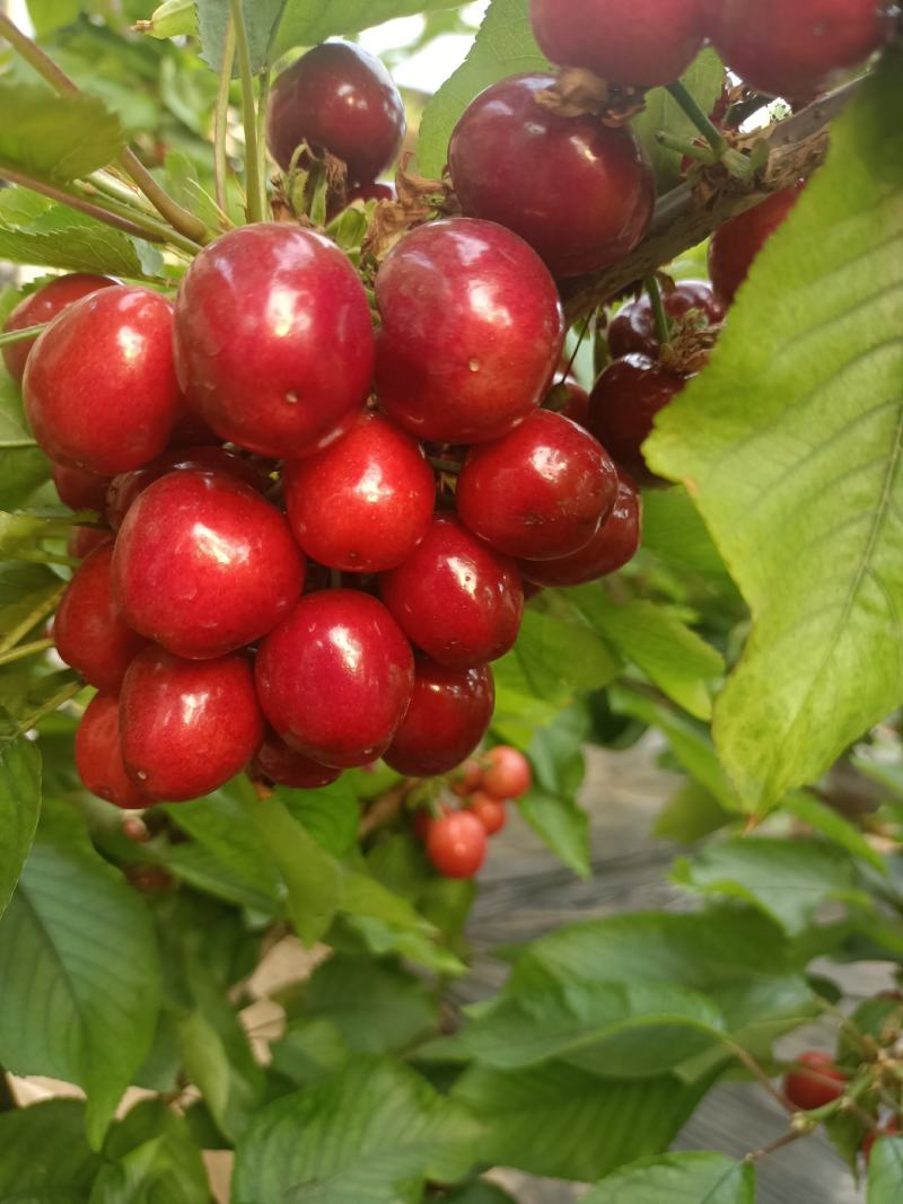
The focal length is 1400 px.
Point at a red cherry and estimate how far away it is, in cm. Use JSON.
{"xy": [274, 340], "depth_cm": 15.3}
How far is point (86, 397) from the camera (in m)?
0.164
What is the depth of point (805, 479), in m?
0.151
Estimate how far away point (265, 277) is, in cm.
15.3
